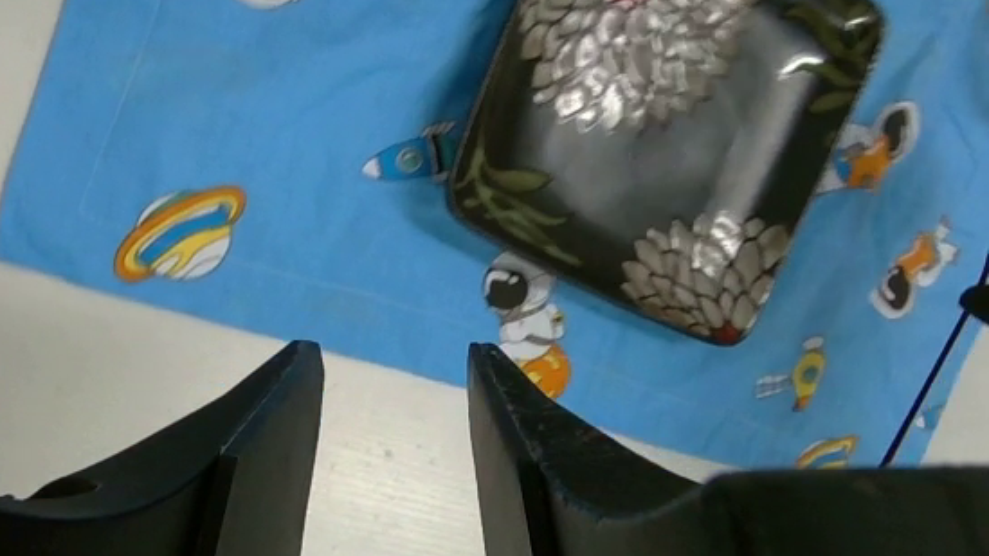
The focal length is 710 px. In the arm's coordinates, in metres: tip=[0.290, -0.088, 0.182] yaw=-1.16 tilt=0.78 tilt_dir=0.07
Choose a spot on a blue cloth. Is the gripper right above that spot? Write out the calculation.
Blue cloth: pixel (238, 101)
Going straight down, the gripper lands at: (285, 254)
Gap right in the picture ≈ -0.016 m
Gap up in the picture ≈ 0.065 m
Picture right, in the arm's axes = (cos(yaw), sin(yaw)) = (cos(-1.16), sin(-1.16)) = (0.399, -0.917)
Picture up, in the arm's axes = (-sin(yaw), cos(yaw)) = (0.917, 0.399)
Move = gap right · picture right + gap up · picture up = -0.016 · (0.399, -0.917) + 0.065 · (0.917, 0.399) = (0.053, 0.041) m
Goal = tip + move = (0.290, -0.088) + (0.053, 0.041) = (0.343, -0.047) m
Length of the move = √(0.053² + 0.041²) = 0.067 m
Lined up (within 0.02 m)? 0.067 ≥ 0.02, so no
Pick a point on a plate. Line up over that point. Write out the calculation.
Plate: pixel (683, 62)
Going straight down, the gripper lands at: (285, 254)
Gap right in the picture ≈ 0.194 m
Gap up in the picture ≈ 0.086 m
Picture right, in the arm's axes = (cos(yaw), sin(yaw)) = (cos(-1.16), sin(-1.16)) = (0.399, -0.917)
Picture up, in the arm's axes = (-sin(yaw), cos(yaw)) = (0.917, 0.399)
Move = gap right · picture right + gap up · picture up = 0.194 · (0.399, -0.917) + 0.086 · (0.917, 0.399) = (0.156, -0.144) m
Goal = tip + move = (0.290, -0.088) + (0.156, -0.144) = (0.446, -0.232) m
Length of the move = √(0.156² + (-0.144)²) = 0.212 m
Lined up before moving (within 0.02 m)? 0.212 ≥ 0.02, so no
